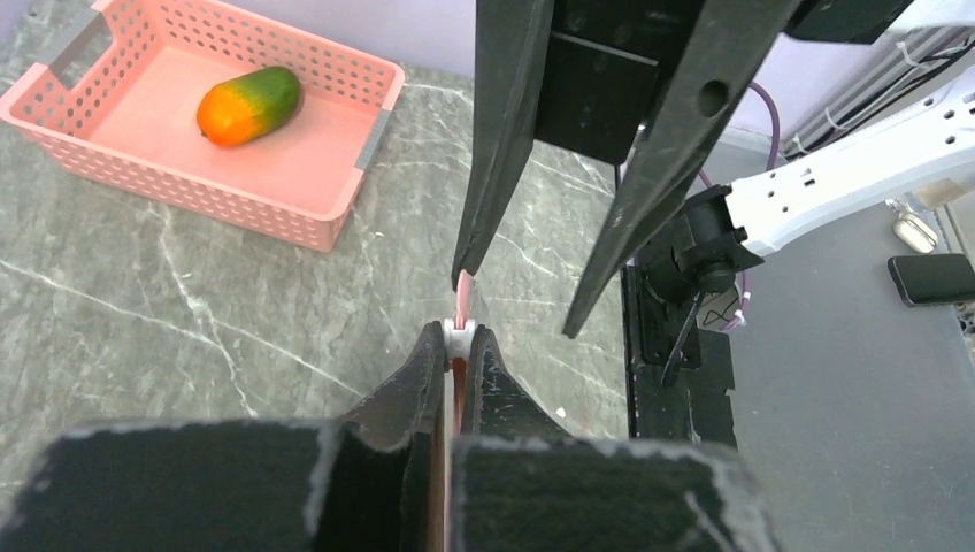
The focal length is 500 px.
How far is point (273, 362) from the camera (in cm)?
45.2
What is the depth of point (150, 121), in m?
0.522
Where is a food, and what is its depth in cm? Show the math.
Position in the image: (248, 106)
Edge pixels: (198, 125), (300, 89)
Size in pixels = sqrt((300 - 198)^2 + (125 - 89)^2) = 108 px
Physical size: about 11.1 cm
Depth = focal length * physical size / size in pixels = 500 * 11.1 / 108 = 51.4 cm
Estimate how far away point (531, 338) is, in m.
0.523
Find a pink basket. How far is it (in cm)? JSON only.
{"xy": [113, 125], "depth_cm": 51.0}
